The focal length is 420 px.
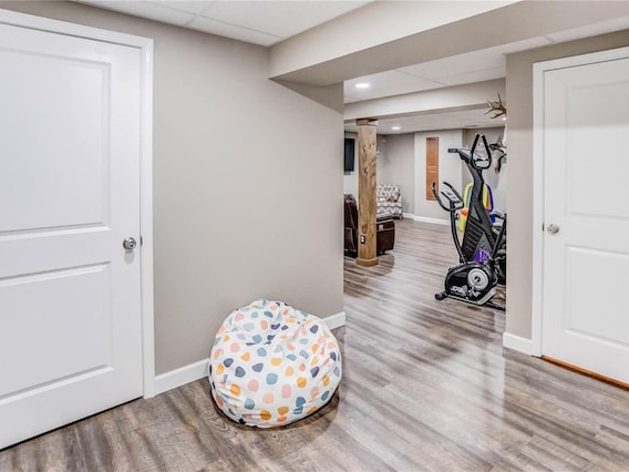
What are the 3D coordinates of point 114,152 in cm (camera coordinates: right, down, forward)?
(-108, -45, 228)

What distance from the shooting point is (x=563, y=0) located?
5.36ft

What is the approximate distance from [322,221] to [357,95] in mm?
2248

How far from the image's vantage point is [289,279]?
10.6ft

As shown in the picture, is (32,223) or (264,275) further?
(264,275)

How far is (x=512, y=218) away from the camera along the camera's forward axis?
3125 millimetres

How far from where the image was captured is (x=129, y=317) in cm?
241

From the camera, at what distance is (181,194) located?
256 cm

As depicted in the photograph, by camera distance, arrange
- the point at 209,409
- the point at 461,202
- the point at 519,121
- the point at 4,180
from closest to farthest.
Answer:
the point at 4,180, the point at 209,409, the point at 519,121, the point at 461,202

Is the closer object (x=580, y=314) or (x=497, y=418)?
(x=497, y=418)

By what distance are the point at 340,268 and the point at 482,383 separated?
1.43m

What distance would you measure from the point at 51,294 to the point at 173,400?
90cm

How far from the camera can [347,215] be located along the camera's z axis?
21.3 feet

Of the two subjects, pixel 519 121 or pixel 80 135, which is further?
pixel 519 121

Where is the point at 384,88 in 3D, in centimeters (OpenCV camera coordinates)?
(74, -156, 446)

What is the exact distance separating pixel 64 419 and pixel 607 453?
8.87 ft

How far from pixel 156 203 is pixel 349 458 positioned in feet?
5.59

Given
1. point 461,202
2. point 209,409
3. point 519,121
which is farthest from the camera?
point 461,202

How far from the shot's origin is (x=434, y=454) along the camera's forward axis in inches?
78.4

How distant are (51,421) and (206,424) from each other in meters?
0.78

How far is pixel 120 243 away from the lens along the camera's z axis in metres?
2.35

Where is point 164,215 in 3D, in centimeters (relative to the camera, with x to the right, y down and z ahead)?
(-88, -12, 250)

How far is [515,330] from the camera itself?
3162 millimetres
